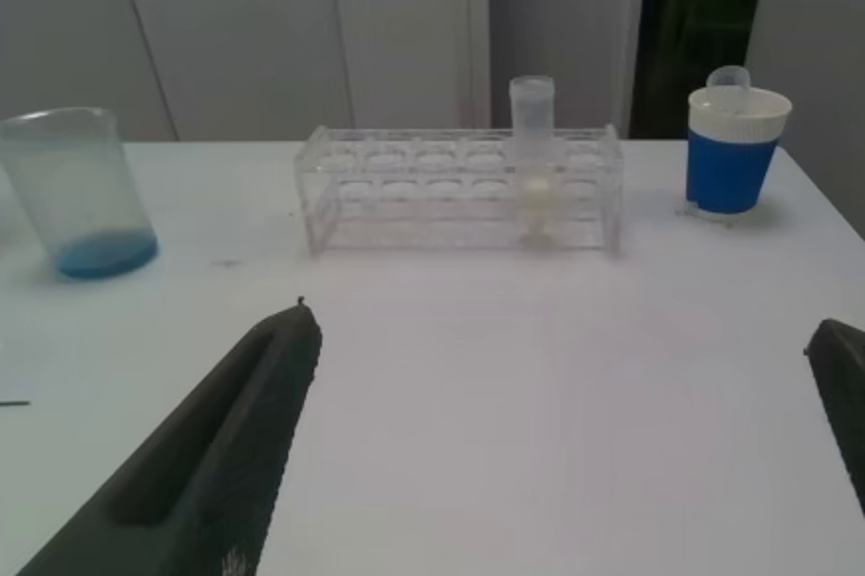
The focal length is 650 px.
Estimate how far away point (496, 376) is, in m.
0.385
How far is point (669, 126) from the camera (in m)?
2.510
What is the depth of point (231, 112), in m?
1.377
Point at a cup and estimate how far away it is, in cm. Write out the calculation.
Pixel: (738, 114)
Edge pixels: (688, 129), (770, 159)
Size in pixels = sqrt((770 - 688)^2 + (159 - 129)^2) = 87 px
Physical size ≈ 6.8 cm
Depth = focal length * physical size / size in pixels = 650 * 6.8 / 87 = 50.8 cm
